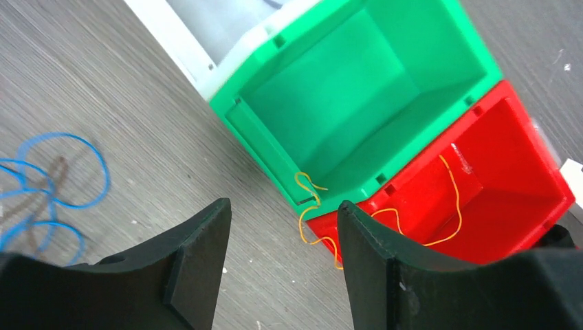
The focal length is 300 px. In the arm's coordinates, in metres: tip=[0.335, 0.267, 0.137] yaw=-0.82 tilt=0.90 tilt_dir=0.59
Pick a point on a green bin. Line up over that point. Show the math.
Green bin: pixel (344, 103)
Going straight down, the gripper lands at: (257, 190)
Error right in the image: about 0.080 m
Error up in the image: about 0.080 m
Image right, in the arm's axes = (cos(yaw), sin(yaw)) = (cos(-0.82), sin(-0.82)) = (0.682, -0.731)
Image up, in the arm's axes = (-sin(yaw), cos(yaw)) = (0.731, 0.682)
Move = error right * image right + error up * image up = 0.080 * (0.682, -0.731) + 0.080 * (0.731, 0.682) = (0.113, -0.004) m
Target = tip + move = (0.335, 0.267) + (0.113, -0.004) = (0.448, 0.263) m
Length of the move = sqrt(0.113^2 + (-0.004)^2) = 0.113 m
Already lined up (within 0.02 m)? 0.113 >= 0.02, so no
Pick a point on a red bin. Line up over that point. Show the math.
Red bin: pixel (509, 185)
Going straight down, the gripper lands at: (257, 190)
Error right in the image: about 0.232 m
Error up in the image: about 0.004 m
Image right, in the arm's axes = (cos(yaw), sin(yaw)) = (cos(-0.82), sin(-0.82)) = (0.682, -0.731)
Image up, in the arm's axes = (-sin(yaw), cos(yaw)) = (0.731, 0.682)
Move = error right * image right + error up * image up = 0.232 * (0.682, -0.731) + 0.004 * (0.731, 0.682) = (0.161, -0.167) m
Target = tip + move = (0.335, 0.267) + (0.161, -0.167) = (0.496, 0.100) m
Length of the move = sqrt(0.161^2 + (-0.167)^2) = 0.232 m
Already lined up (within 0.02 m)? 0.232 >= 0.02, so no
